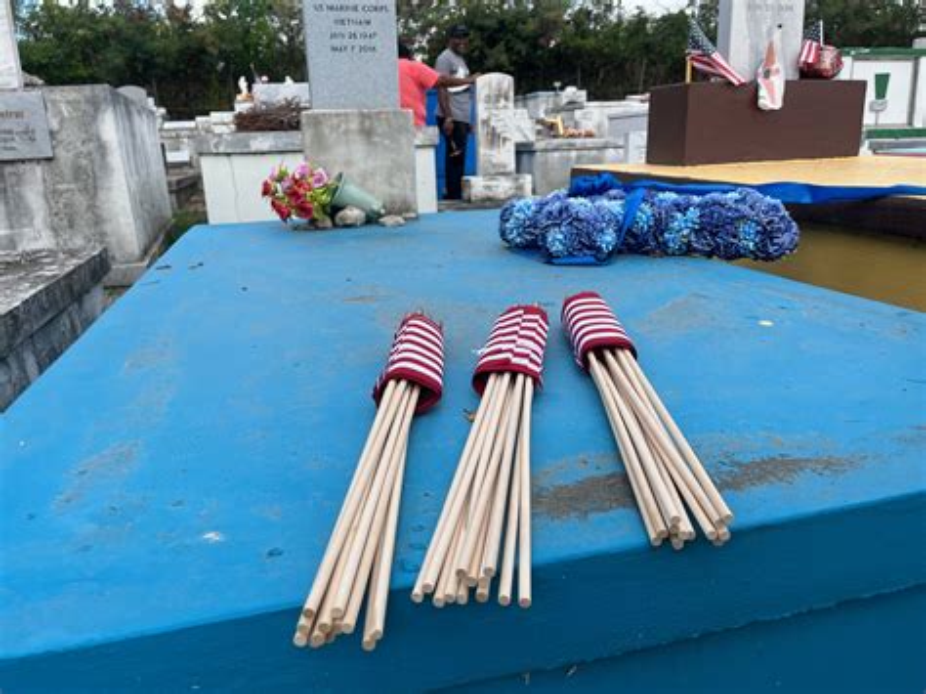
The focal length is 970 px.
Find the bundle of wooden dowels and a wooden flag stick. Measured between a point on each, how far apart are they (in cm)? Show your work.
Bundle of wooden dowels: at (376, 497), depth ~ 102.3 cm
Wooden flag stick: at (391, 530), depth ~ 100.1 cm
Difference in the image plane ~ 3.6 cm
Depth difference = 102.3 - 100.1 = 2.2 cm
Distance = sqrt(difference in the image plane**2 + depth difference**2) = sqrt(3.6**2 + 2.2**2) = 4.2 cm
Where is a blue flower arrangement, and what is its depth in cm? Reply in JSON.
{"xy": [649, 225], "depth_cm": 183.4}
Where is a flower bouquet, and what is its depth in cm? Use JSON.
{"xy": [299, 194], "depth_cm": 232.0}
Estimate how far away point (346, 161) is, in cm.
251.5
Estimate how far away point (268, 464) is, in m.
1.113
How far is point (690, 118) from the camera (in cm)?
256.6
